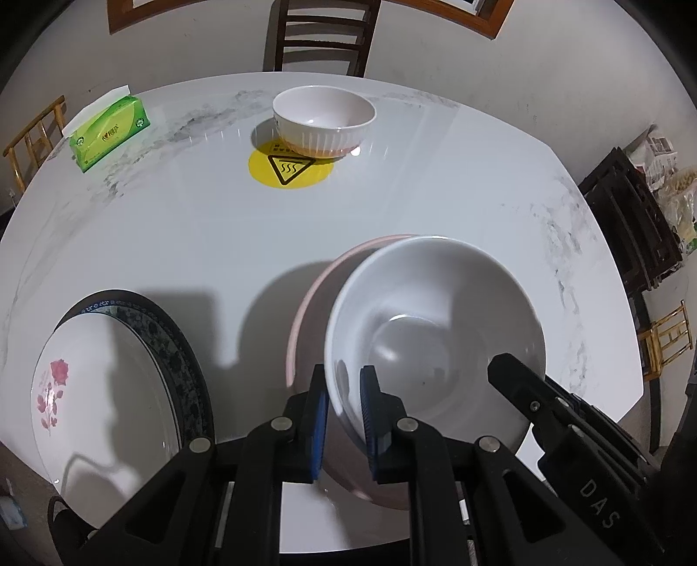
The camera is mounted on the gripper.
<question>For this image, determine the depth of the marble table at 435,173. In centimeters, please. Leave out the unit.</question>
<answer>30.7</answer>
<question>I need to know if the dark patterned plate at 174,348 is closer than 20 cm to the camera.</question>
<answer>Yes</answer>
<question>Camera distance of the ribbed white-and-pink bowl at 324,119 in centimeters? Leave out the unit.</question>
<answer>28.8</answer>
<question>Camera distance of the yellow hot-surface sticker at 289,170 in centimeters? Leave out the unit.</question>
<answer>26.5</answer>
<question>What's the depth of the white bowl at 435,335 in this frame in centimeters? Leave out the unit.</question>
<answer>16.1</answer>
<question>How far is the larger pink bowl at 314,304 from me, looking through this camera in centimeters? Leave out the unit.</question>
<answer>13.2</answer>
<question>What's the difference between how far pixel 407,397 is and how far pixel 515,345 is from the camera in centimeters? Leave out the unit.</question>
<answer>2.8</answer>
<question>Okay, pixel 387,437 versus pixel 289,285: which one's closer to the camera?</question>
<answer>pixel 387,437</answer>
